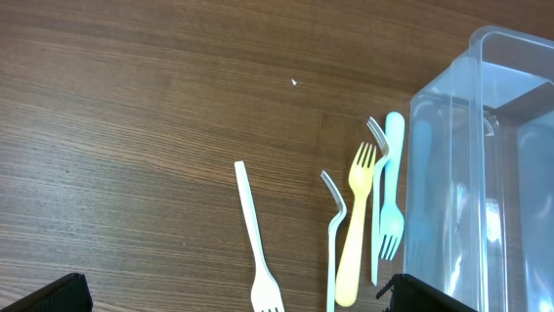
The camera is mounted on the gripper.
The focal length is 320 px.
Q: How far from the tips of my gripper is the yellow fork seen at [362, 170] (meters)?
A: 0.262
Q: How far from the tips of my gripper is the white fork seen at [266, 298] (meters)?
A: 0.199
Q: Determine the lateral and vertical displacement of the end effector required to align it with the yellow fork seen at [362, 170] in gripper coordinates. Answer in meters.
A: 0.123 right, 0.064 down
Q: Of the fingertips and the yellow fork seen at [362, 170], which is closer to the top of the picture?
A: the yellow fork seen at [362, 170]
